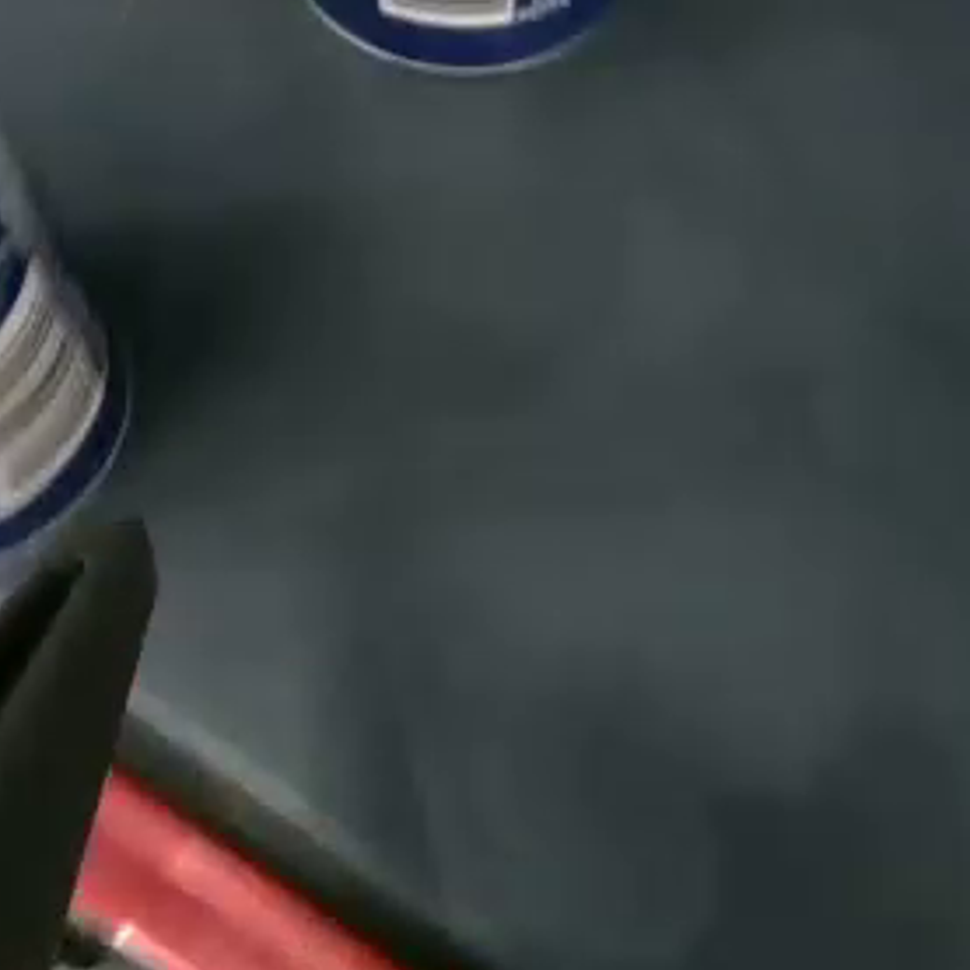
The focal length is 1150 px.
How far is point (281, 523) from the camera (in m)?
0.187
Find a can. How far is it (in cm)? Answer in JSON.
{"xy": [460, 19], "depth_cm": 21.6}
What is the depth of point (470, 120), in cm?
22.4
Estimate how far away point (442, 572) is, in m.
0.186
